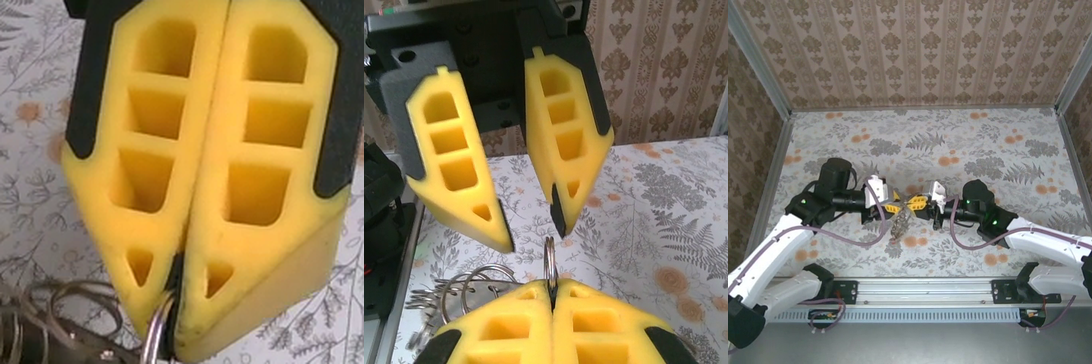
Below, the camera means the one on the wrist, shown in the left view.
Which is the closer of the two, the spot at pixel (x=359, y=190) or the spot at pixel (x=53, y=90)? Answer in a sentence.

The nearer one is the spot at pixel (x=359, y=190).

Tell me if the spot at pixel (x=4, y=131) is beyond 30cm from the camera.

yes

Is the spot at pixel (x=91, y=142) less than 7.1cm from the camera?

no

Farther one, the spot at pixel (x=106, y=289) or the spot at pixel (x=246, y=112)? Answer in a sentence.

The spot at pixel (x=106, y=289) is deeper.

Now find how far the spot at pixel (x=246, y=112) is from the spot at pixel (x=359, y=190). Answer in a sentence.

My estimate is 31.8cm.

